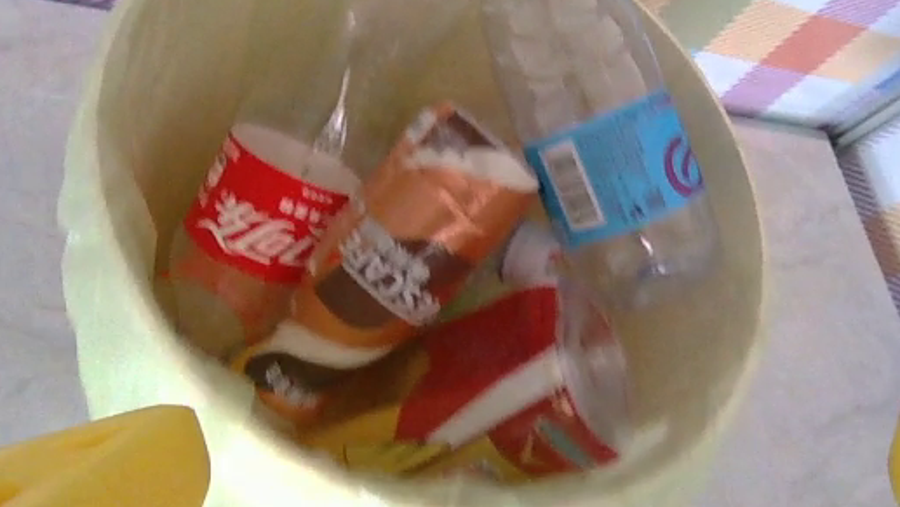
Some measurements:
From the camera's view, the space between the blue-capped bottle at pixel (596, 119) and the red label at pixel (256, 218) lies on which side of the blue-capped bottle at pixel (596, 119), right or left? Left
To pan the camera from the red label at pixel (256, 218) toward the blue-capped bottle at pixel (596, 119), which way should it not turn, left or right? Left
